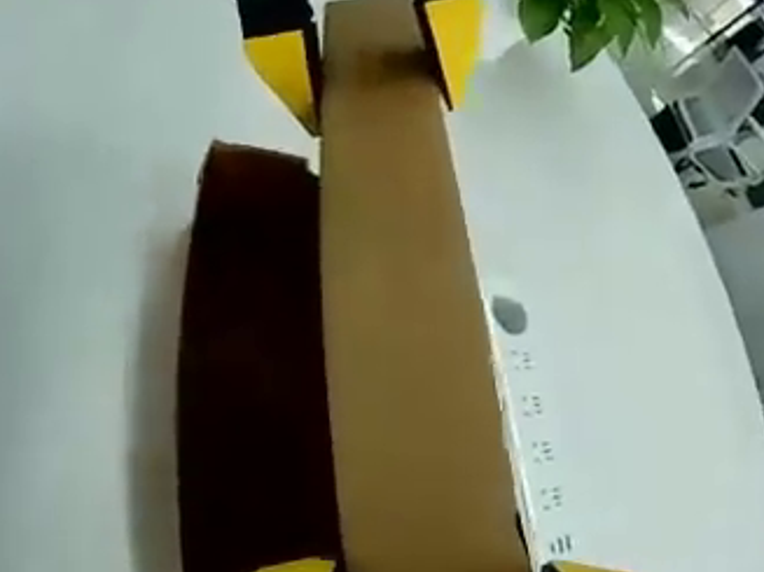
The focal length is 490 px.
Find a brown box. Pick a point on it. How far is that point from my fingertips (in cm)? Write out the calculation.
Where the fingertips would meet: at (459, 545), depth ≈ 12.8 cm
Brown box: at (433, 552), depth ≈ 10.3 cm
Ahead = object depth − fingertip depth = 10.3 − 12.8 = -2.5 cm
Right of the fingertips ≈ -0.8 cm
Down from the fingertips ≈ -0.9 cm
Straight-line distance = √(ahead² + right² + down²) = √((-2.5)² + (-0.8)² + (-0.9)²) = 2.8 cm
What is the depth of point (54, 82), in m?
0.293
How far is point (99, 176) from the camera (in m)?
0.296
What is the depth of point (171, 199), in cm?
32.2
